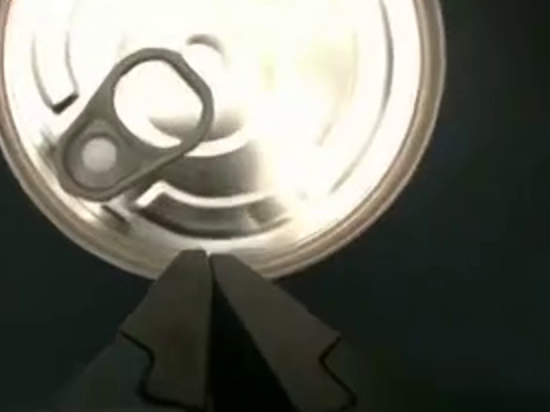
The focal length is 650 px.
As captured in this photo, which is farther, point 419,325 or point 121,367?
point 419,325

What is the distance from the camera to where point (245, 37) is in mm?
141

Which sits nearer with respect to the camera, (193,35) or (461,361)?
(193,35)

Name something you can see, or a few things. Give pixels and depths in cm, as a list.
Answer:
- blue-labelled tin [213, 73]: 14.1 cm

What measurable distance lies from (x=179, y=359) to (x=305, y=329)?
1.7cm

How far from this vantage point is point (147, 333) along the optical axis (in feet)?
0.24

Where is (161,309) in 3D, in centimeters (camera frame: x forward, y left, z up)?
(8.1, 1.4, -1.3)

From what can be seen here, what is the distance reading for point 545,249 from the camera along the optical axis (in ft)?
0.59

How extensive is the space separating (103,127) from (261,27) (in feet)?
0.13

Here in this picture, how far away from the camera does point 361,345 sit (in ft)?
0.56

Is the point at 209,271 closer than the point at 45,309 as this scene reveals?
Yes

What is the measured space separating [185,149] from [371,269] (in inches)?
2.35

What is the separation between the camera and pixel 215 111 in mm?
141

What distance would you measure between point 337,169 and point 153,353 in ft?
0.28

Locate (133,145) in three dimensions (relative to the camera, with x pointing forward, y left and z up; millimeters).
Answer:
(137, 31, 13)

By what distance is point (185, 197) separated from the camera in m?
0.14

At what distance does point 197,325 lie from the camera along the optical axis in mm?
77

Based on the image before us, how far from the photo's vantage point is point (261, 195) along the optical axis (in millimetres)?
143
